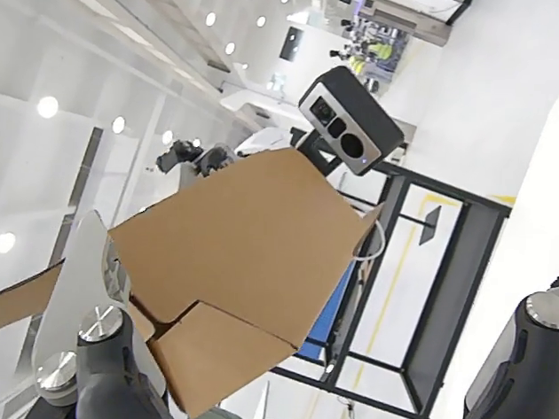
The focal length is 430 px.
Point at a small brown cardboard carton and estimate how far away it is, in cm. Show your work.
Pixel: (234, 266)
Edge pixels: (205, 179), (299, 345)
Size in the image = sqrt((299 - 205)^2 + (345 - 179)^2) = 191 px
Actual size ≈ 8.4 cm
Depth = focal length * actual size / size in the image = 430 * 8.4 / 191 = 18.9 cm
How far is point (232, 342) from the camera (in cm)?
16.6
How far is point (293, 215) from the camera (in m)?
0.215
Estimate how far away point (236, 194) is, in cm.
20.0
